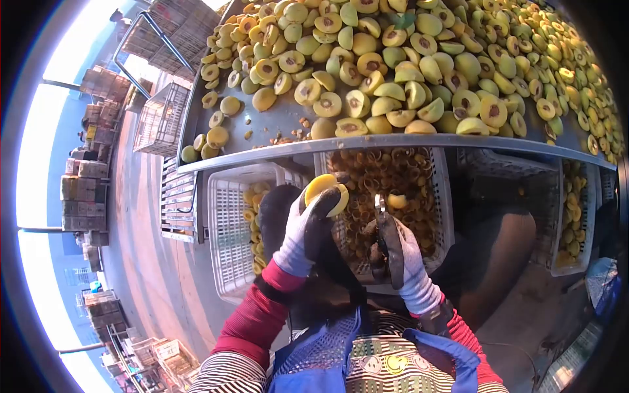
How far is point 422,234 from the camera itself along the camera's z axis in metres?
0.584

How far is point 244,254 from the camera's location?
884 mm

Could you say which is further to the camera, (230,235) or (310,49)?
(230,235)

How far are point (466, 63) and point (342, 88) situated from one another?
302 mm

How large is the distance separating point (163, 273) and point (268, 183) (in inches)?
60.94

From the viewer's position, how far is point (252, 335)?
26.0 cm

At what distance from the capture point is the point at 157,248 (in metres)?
1.394

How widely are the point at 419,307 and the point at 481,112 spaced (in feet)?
1.193

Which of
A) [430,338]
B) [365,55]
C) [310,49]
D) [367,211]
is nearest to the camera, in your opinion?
[430,338]

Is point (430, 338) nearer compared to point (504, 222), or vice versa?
point (430, 338)

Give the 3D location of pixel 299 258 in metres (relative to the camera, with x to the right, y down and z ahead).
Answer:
(-0.034, 0.081, 0.277)

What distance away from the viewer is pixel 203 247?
3.990ft

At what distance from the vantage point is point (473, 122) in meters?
0.254

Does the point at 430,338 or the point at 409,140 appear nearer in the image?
the point at 430,338

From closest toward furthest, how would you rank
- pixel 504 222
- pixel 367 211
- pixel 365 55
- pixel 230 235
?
pixel 504 222
pixel 365 55
pixel 367 211
pixel 230 235

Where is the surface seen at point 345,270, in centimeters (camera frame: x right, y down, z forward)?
(4.2, 13.3, 37.4)

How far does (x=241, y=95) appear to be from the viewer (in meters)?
0.520

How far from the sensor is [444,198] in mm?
447

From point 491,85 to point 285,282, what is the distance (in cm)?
56.4

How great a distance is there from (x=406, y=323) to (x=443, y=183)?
13.70 inches

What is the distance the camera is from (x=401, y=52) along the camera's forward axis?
318 millimetres

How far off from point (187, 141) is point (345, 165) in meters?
0.542

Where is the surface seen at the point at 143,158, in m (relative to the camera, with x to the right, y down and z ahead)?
(-2.064, -0.503, 1.569)
